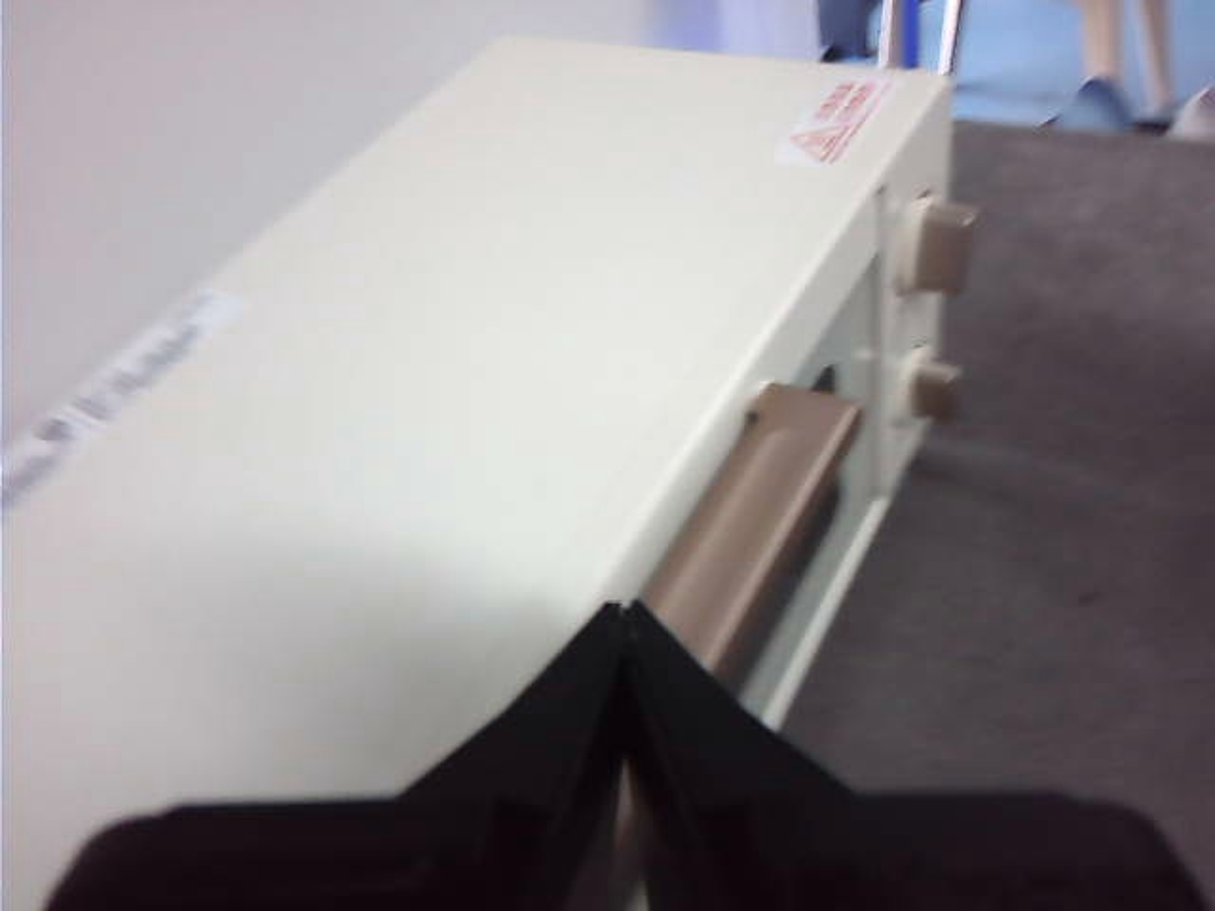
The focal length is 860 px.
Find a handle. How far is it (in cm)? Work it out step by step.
Position in the image: (714, 583)
Opposite edges: (704, 494), (802, 548)
Size in pixels = sqrt((802 - 704)^2 + (548 - 494)^2) = 112 px
Physical size ≈ 2.8 cm
Depth = focal length * physical size / size in pixels = 860 * 2.8 / 112 = 21.5 cm
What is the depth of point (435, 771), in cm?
8.4
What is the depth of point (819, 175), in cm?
27.5
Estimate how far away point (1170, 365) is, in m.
0.452
